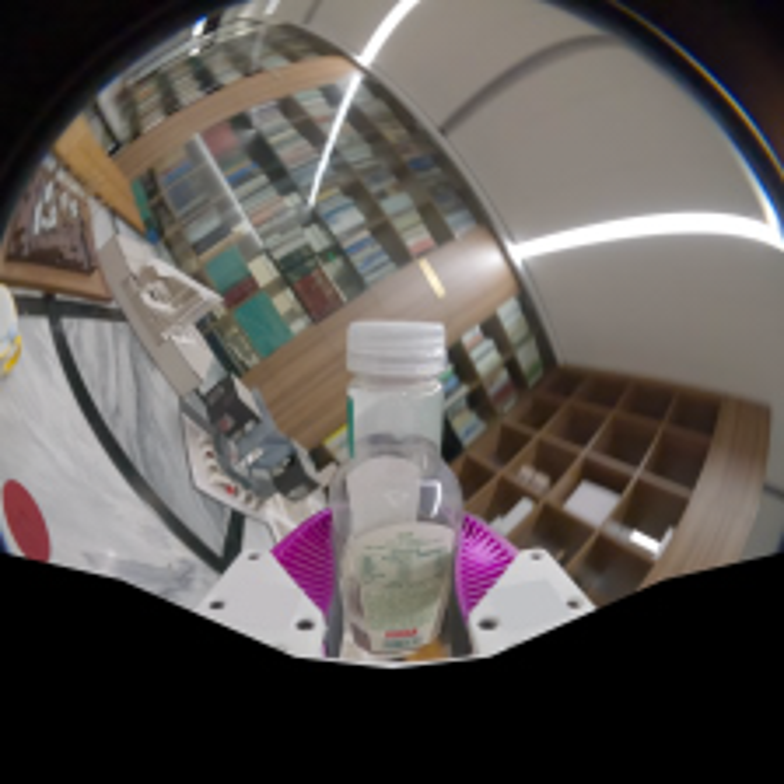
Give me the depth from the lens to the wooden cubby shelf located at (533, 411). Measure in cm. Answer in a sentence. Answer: It's roughly 299.1 centimeters from the lens.
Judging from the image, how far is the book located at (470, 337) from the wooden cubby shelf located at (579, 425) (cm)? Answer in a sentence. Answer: That's roughly 136.4 centimeters.
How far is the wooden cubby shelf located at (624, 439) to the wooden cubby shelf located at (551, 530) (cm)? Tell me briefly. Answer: Straight line: 103.7 centimeters.
